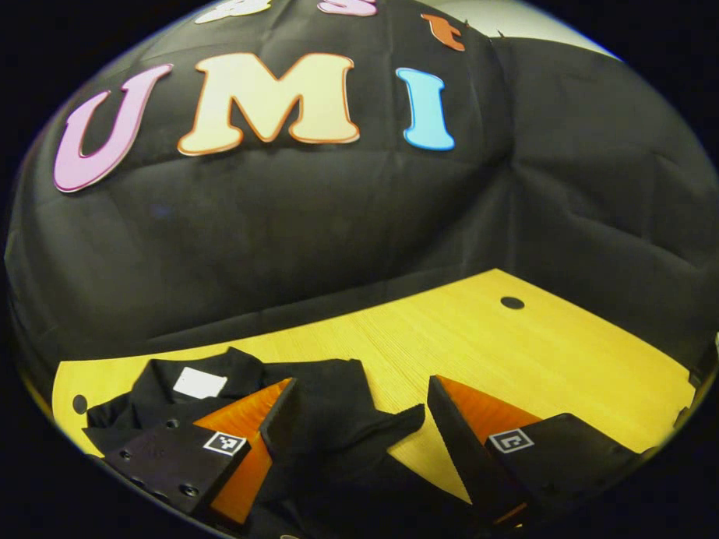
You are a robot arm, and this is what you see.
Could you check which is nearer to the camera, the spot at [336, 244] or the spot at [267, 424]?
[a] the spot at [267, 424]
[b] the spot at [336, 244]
a

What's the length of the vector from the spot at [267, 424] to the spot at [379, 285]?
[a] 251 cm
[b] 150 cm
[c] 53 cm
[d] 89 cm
c

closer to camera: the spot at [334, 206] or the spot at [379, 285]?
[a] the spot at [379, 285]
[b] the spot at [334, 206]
b

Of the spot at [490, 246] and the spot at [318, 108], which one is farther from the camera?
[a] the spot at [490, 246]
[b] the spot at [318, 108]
a

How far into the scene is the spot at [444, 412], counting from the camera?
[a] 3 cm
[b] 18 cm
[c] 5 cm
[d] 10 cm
d

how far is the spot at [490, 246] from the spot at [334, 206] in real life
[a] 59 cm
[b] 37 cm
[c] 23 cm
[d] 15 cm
a

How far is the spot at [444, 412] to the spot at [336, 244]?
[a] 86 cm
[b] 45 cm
b

